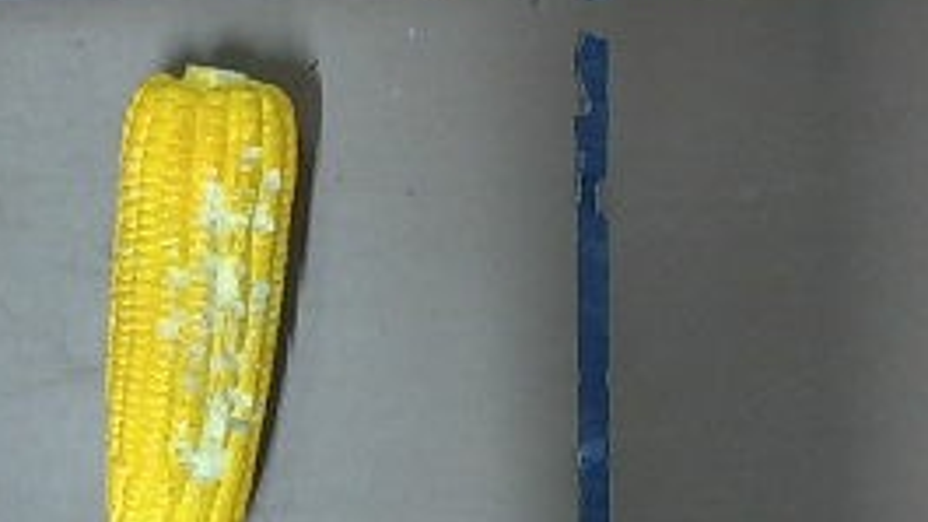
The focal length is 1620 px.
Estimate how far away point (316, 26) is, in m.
0.499
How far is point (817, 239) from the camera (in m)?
0.512
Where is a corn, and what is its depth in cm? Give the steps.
Pixel: (204, 204)
Endpoints: (111, 356), (271, 370)
Size in pixels = sqrt((271 - 111)**2 + (370 - 356)**2) = 161 px
Physical size ~ 4.8 cm
Depth = focal length * physical size / size in pixels = 1620 * 4.8 / 161 = 48.3 cm
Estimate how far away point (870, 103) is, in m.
0.503
